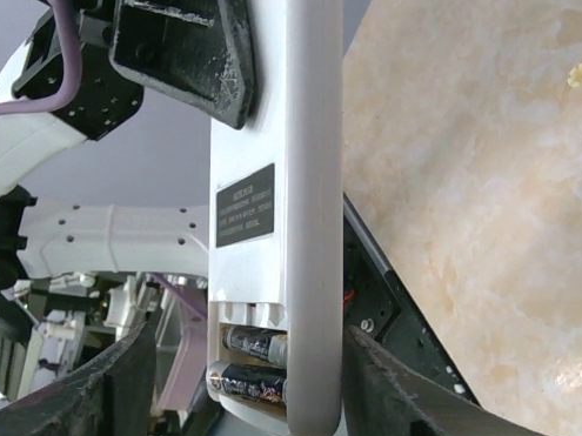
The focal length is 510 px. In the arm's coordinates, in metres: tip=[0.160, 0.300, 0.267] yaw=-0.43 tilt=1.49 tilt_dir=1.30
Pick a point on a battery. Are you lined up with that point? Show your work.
Battery: at (247, 382)
Spot straight below the gripper: (246, 335)
Offset right in the picture ≈ 0.005 m
Offset up in the picture ≈ -0.015 m
Picture right, in the arm's axes = (cos(yaw), sin(yaw)) = (cos(-0.43), sin(-0.43)) = (0.909, -0.417)
Picture up, in the arm's axes = (-sin(yaw), cos(yaw)) = (0.417, 0.909)
Move = offset right * picture right + offset up * picture up = 0.005 * (0.909, -0.417) + (-0.015) * (0.417, 0.909) = (-0.002, -0.016) m
Target = tip + move = (0.160, 0.300) + (-0.002, -0.016) = (0.158, 0.284) m
Distance to move = sqrt((-0.002)^2 + (-0.016)^2) = 0.016 m
Lined up (within 0.02 m)? 0.016 < 0.02, so yes
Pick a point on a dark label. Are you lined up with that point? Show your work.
Dark label: at (243, 202)
Spot straight below the gripper: (246, 335)
Offset right in the picture ≈ 0.026 m
Offset up in the picture ≈ 0.026 m
Picture right, in the arm's axes = (cos(yaw), sin(yaw)) = (cos(-0.43), sin(-0.43)) = (0.909, -0.417)
Picture up, in the arm's axes = (-sin(yaw), cos(yaw)) = (0.417, 0.909)
Move = offset right * picture right + offset up * picture up = 0.026 * (0.909, -0.417) + 0.026 * (0.417, 0.909) = (0.034, 0.013) m
Target = tip + move = (0.160, 0.300) + (0.034, 0.013) = (0.194, 0.313) m
Distance to move = sqrt(0.034^2 + 0.013^2) = 0.036 m
Lined up (within 0.02 m)? 0.036 >= 0.02, so no
